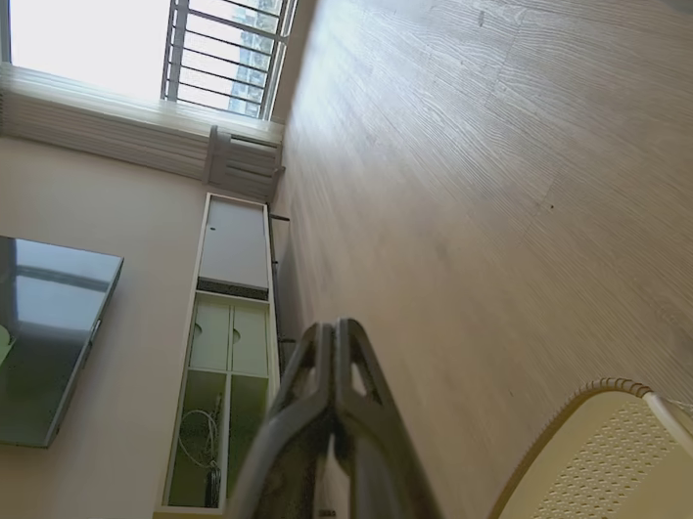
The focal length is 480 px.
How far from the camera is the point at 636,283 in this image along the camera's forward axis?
0.576m

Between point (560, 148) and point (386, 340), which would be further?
point (386, 340)

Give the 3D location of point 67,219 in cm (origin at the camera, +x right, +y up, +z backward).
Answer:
(-168.0, 24.1, -282.5)

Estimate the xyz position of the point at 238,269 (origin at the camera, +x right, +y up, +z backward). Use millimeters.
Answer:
(-491, -45, -2174)

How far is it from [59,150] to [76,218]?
3.485 feet

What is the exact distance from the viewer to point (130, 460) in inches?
65.90

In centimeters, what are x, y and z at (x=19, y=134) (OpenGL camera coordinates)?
(-248.7, 95.3, -352.9)

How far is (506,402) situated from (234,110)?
3.679 m

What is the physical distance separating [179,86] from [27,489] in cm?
320.1

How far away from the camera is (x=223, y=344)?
5.877ft

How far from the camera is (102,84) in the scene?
3853 millimetres

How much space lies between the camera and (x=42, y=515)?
1451mm

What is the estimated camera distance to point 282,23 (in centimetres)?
353.5

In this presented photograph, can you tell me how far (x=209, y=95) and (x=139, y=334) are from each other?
2.404 meters

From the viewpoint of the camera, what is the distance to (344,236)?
1.787 meters

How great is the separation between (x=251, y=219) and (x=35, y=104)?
2176mm

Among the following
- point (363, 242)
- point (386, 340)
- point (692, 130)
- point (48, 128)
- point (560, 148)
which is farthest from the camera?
point (48, 128)

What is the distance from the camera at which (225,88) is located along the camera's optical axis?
151.77 inches

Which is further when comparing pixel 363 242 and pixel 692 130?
pixel 363 242

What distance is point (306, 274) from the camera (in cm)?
226.0

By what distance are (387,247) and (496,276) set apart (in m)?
0.542

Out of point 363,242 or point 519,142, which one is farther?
point 363,242

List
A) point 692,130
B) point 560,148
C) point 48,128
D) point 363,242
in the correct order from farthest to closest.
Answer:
point 48,128 → point 363,242 → point 560,148 → point 692,130
